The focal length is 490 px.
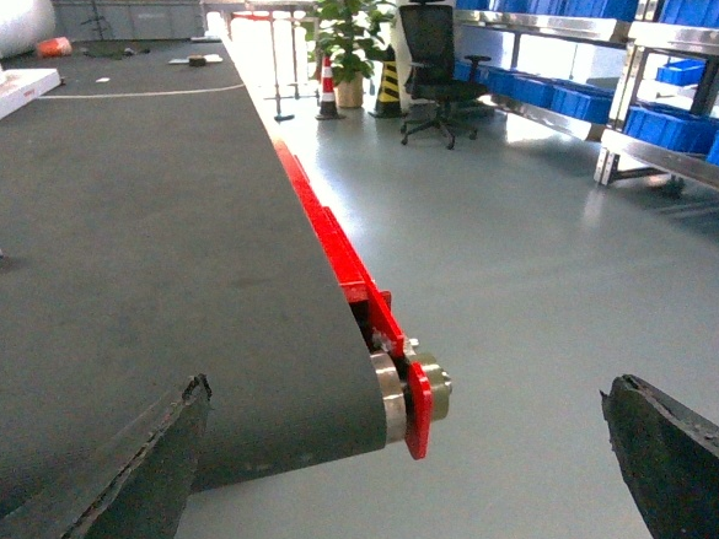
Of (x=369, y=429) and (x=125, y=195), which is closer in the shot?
(x=369, y=429)

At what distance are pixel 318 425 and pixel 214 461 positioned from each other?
0.284 feet

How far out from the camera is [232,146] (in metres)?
1.020

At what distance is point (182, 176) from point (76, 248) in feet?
0.925

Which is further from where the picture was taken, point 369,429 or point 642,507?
point 369,429

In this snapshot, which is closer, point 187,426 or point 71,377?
point 187,426

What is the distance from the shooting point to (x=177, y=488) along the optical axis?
0.281ft

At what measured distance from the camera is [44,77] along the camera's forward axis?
4.905 ft

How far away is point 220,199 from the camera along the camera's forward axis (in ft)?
2.556

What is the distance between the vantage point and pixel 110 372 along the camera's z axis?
1.409 ft

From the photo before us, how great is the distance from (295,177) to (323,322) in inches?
17.20

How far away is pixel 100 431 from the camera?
0.376 metres

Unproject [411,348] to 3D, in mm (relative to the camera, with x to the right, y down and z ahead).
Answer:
(48, 74, 460)

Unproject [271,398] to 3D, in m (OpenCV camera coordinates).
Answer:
(-0.074, 0.108, 0.410)

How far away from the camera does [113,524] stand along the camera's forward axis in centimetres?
6.7

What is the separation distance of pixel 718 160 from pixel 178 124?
236.7 cm

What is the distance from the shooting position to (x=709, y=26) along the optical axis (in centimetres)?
224.9
